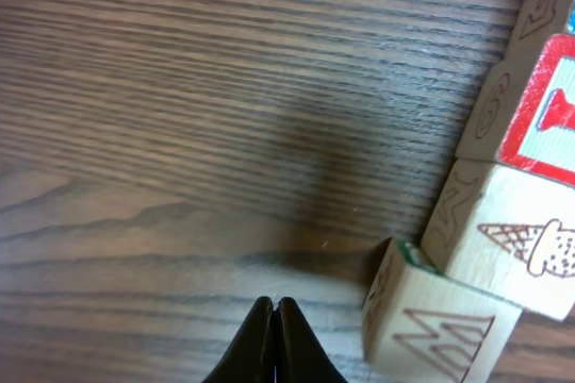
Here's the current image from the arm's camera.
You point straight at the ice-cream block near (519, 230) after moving 2.3 in to the right and 1.2 in up.
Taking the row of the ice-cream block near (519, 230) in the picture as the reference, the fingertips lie below it.
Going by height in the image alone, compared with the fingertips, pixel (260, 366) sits lower.
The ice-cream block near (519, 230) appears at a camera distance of 3.1 in.
